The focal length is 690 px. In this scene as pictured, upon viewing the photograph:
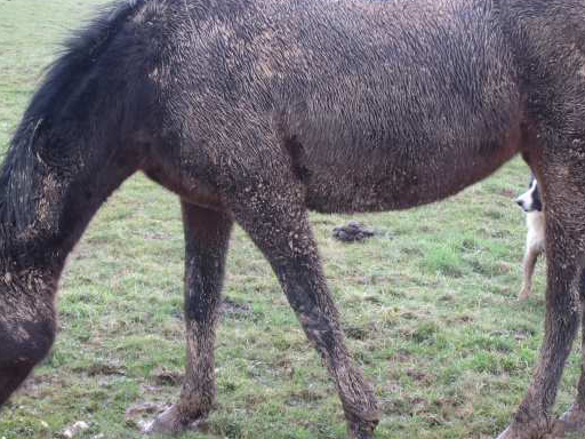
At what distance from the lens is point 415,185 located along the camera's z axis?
365cm

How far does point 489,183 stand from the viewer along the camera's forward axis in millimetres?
9311

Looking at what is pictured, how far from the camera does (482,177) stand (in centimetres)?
385

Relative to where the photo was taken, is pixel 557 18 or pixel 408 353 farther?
pixel 408 353

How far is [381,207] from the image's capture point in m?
3.75

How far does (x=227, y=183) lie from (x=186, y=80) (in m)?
0.53

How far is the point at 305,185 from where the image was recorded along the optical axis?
355 cm

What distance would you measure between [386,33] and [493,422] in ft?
7.51

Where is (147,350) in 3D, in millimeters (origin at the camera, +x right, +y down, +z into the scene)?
(-996, 901, 4767)

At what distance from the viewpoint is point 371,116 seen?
343 cm

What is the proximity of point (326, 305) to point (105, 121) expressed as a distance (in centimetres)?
143

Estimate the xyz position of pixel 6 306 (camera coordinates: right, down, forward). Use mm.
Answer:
(-1351, 412, 3263)

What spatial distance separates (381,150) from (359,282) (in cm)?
262

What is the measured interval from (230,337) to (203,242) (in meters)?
1.17

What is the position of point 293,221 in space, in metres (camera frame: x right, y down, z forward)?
(0.00, 0.01, 3.45)

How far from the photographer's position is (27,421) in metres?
3.89

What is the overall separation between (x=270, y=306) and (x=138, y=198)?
3356mm

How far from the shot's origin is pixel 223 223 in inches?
159

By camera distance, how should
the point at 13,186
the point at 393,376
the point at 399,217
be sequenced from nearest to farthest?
the point at 13,186, the point at 393,376, the point at 399,217

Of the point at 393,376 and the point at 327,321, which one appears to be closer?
the point at 327,321

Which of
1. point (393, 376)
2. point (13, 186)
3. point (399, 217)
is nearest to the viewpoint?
point (13, 186)

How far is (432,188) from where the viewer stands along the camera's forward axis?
12.1 ft

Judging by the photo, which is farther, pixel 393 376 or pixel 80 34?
pixel 393 376
